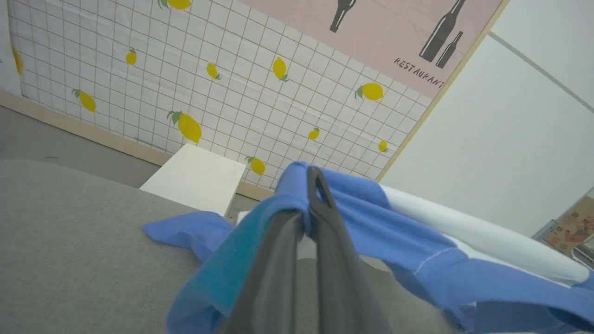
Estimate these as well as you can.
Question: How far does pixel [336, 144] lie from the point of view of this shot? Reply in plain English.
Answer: Along the camera's viewing axis, pixel [336, 144] is 791 millimetres out.

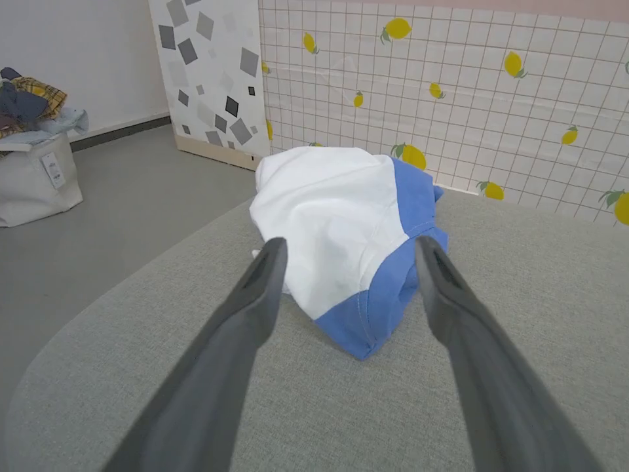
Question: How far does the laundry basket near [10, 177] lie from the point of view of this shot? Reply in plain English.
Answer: Along the camera's viewing axis, the laundry basket near [10, 177] is 1031 millimetres out.

